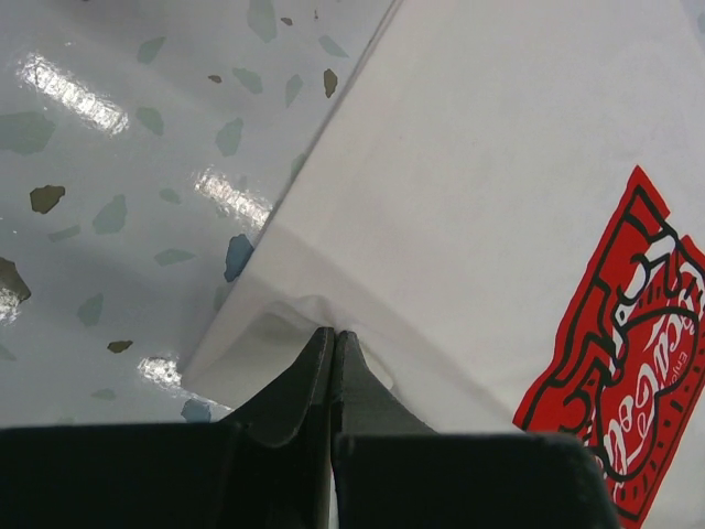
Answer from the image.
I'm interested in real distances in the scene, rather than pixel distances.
Point (x=117, y=321) and point (x=650, y=464): distance? Reply in plain English. -> The vector from point (x=117, y=321) to point (x=650, y=464) has a length of 47.3 cm.
Does point (x=680, y=108) fall at a range of less than 60 cm from the camera? (yes/no) -> Yes
Which lies at the greater depth: point (x=682, y=231) or point (x=117, y=321)? Reply in plain English. -> Of the two, point (x=682, y=231) and point (x=117, y=321), the farther is point (x=682, y=231).
I want to know how far point (x=60, y=77) is from point (x=278, y=222). Reply in plain English. -> The 3D distance between point (x=60, y=77) and point (x=278, y=222) comes to 9.6 cm.
I want to know how far point (x=78, y=215) is from the camera. Reply in plain English. -> Measured from the camera, point (x=78, y=215) is 16.0 cm away.
Can you tell me which is farther away, point (x=650, y=464) or point (x=278, y=222)? Reply in plain English. -> Of point (x=650, y=464) and point (x=278, y=222), the one farther from the camera is point (x=650, y=464).
What's the distance from my viewpoint to point (x=60, y=77)? Reply in plain English. -> Point (x=60, y=77) sits 15.1 cm from the camera.
